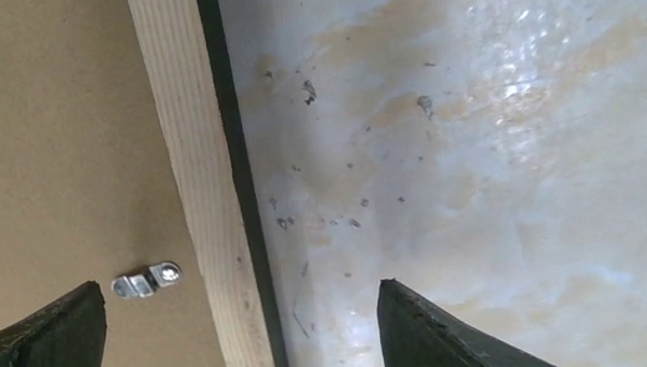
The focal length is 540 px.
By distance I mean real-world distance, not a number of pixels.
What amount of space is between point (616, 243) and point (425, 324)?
0.080 meters

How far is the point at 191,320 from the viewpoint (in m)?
0.173

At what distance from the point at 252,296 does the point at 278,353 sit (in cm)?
2.8

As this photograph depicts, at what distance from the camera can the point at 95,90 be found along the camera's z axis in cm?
13.8

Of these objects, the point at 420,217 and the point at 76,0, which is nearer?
the point at 76,0

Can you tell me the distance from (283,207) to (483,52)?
66 mm

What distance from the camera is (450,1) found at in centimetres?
13.1

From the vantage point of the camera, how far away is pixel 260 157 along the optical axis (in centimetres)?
15.0

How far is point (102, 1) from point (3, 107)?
43 mm

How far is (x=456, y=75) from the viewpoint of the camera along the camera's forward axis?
5.48 inches

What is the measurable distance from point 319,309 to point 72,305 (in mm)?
84

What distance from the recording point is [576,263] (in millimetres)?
164

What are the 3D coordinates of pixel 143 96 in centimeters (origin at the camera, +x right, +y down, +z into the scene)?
(-4.8, -2.3, 13.9)

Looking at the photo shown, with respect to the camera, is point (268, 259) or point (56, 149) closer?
point (56, 149)

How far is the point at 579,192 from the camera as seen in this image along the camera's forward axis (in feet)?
0.504

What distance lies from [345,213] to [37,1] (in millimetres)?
99

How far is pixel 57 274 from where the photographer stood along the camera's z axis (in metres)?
0.165

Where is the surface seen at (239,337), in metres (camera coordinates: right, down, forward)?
(-0.027, 0.050, 0.169)

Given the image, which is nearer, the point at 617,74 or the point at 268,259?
the point at 617,74

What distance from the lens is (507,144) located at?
0.148 metres

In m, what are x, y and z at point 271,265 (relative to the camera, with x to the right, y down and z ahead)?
(-0.017, 0.026, 0.167)
